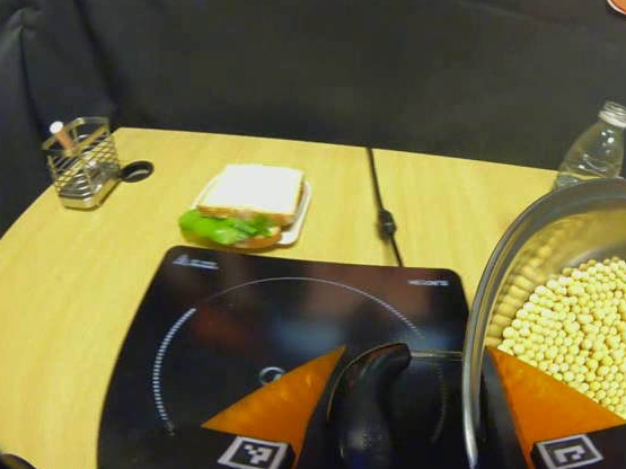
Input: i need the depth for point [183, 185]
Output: 48.8 cm
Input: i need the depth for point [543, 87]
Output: 46.3 cm
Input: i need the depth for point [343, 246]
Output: 39.7 cm
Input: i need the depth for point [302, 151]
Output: 57.8 cm
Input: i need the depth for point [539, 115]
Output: 50.6 cm
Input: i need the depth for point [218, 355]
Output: 24.4 cm
